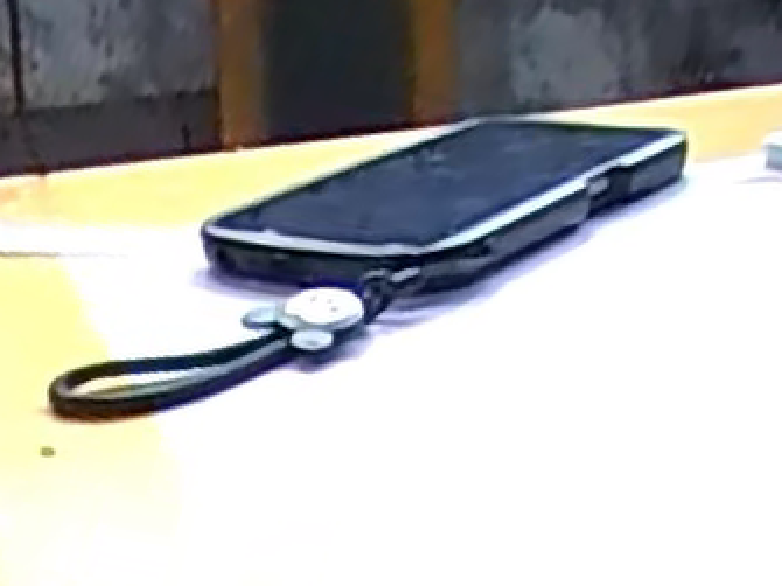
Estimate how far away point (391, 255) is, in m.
0.433
